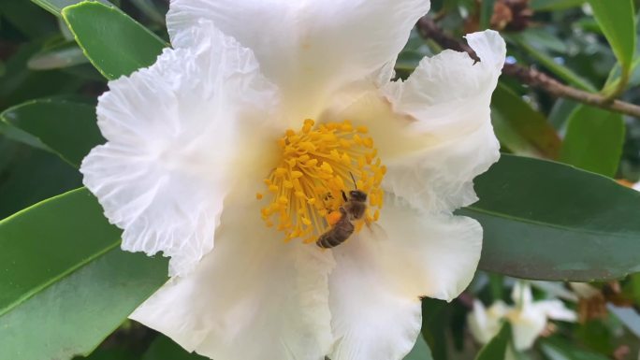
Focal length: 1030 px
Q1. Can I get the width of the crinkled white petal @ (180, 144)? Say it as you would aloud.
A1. four centimetres

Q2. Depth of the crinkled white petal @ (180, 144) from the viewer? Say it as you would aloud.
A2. nineteen centimetres

